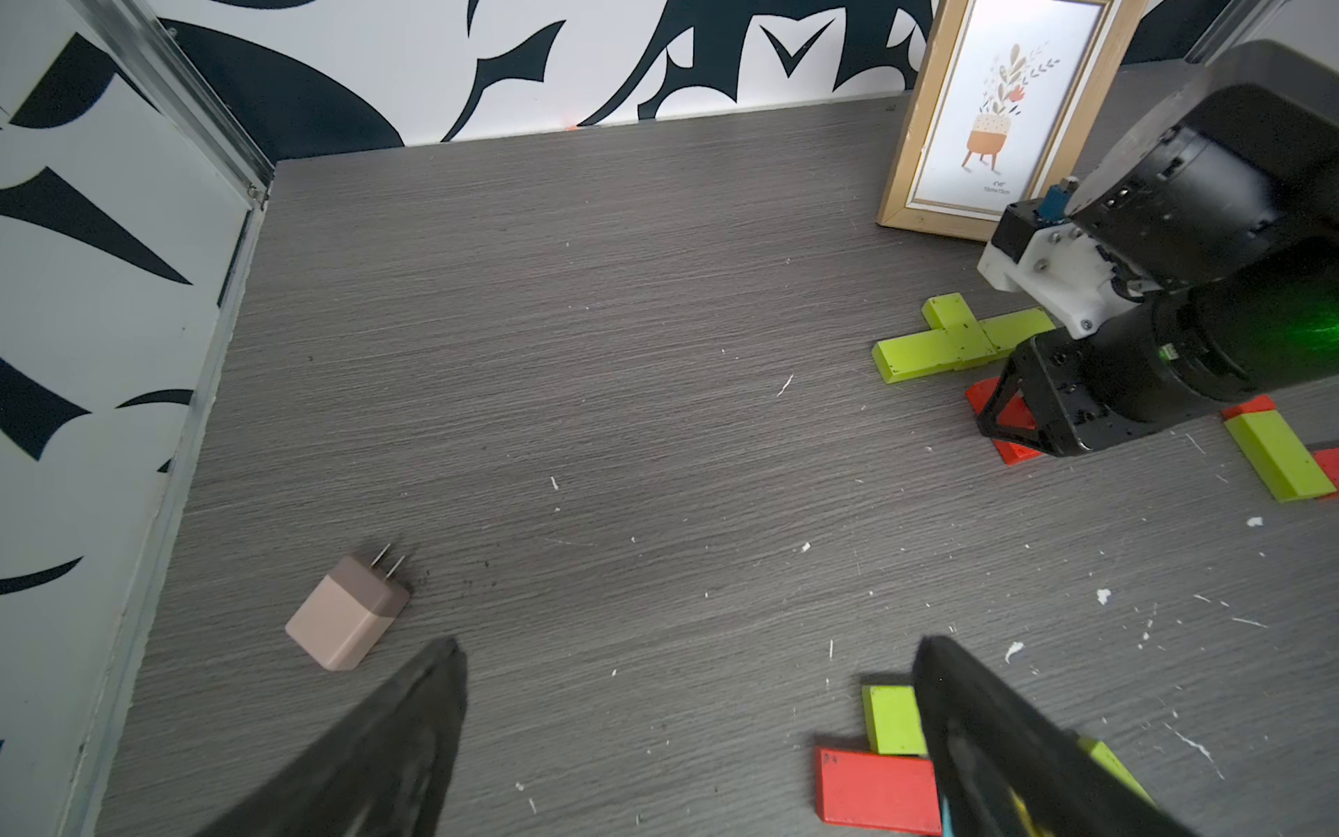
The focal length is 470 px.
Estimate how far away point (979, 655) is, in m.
0.28
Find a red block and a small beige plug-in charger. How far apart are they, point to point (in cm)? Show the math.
Red block: pixel (876, 792), depth ≈ 24.2 cm
Small beige plug-in charger: pixel (351, 608), depth ≈ 26.8 cm
Offset in the image plane ≈ 30.1 cm
Depth offset = 26.8 − 24.2 = 2.6 cm
Distance = √(offset in the image plane² + depth offset²) = √(30.1² + 2.6²) = 30.2 cm
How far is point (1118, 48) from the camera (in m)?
0.35
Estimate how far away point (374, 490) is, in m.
0.33
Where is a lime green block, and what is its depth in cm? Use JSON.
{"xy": [895, 734], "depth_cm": 25.3}
